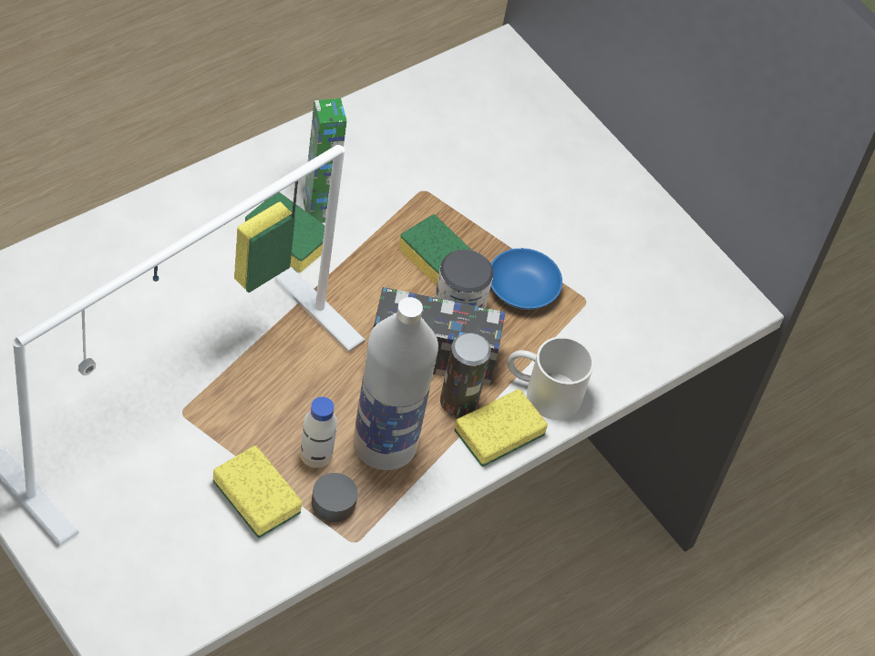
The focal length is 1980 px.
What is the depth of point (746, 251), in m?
2.91
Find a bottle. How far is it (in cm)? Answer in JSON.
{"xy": [319, 434], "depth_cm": 258.4}
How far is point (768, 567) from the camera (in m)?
3.45
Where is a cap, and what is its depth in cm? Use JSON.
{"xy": [334, 497], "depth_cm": 259.5}
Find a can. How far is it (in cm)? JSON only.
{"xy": [465, 374], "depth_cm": 263.8}
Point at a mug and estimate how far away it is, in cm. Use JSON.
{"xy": [556, 376], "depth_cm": 278.1}
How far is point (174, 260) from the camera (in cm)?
282.4
